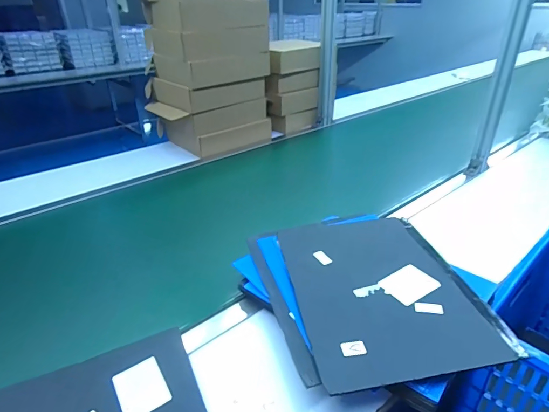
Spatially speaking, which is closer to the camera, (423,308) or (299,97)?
(423,308)

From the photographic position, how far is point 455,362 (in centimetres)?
47.2

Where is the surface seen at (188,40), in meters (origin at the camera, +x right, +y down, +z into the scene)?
(-0.263, -0.505, 1.123)

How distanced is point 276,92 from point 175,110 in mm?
404

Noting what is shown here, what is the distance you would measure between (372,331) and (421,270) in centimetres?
16.2

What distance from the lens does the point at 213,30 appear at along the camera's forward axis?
117.4 cm

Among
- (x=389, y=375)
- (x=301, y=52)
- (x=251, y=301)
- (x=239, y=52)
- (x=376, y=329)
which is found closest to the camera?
(x=389, y=375)

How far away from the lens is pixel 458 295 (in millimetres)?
565

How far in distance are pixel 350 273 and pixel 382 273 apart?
5.4 cm

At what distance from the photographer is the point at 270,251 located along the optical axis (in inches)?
28.05

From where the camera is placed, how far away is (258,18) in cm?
127.8

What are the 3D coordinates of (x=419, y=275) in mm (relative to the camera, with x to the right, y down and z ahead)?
(243, 116, 614)

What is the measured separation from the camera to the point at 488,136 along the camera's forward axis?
1099 mm

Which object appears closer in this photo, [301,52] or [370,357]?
[370,357]

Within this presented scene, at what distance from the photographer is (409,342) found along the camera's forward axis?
50.6cm

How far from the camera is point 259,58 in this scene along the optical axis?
1.330 meters

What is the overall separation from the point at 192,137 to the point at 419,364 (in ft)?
3.379

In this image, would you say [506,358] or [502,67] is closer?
[506,358]

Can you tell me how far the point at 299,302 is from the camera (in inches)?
23.04

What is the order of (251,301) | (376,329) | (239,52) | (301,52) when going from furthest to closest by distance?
1. (301,52)
2. (239,52)
3. (251,301)
4. (376,329)

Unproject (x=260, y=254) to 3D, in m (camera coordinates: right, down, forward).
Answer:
(-0.028, 0.094, 0.716)

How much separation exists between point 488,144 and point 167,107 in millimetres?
1046

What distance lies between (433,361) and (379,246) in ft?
0.819
